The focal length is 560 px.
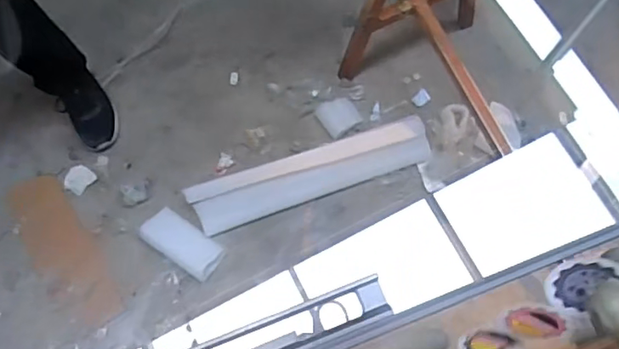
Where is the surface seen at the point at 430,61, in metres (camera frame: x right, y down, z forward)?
(0.318, -0.296, 1.482)

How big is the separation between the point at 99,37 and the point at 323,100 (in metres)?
0.618

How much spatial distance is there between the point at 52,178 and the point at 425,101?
0.951m

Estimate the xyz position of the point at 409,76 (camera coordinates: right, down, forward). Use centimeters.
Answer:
(25.9, -25.5, 146.3)

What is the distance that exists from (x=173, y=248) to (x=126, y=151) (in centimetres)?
29.8

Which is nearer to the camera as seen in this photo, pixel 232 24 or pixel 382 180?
pixel 382 180

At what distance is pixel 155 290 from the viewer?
1.280 meters

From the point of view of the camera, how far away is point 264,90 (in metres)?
1.451

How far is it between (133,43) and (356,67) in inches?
23.78

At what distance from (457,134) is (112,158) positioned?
33.77 inches

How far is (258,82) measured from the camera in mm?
1462

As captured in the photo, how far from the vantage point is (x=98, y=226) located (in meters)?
1.335

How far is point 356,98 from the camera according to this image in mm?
1436

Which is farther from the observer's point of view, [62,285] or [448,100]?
[448,100]

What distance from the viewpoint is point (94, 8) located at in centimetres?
149.8

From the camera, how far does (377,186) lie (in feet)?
4.449

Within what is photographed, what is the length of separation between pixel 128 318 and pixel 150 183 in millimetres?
322

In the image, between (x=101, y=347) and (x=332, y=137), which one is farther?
(x=332, y=137)

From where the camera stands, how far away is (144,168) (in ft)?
4.613

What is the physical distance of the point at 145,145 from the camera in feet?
4.686

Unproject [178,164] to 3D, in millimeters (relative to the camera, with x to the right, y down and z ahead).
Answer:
(-329, -25, 1414)
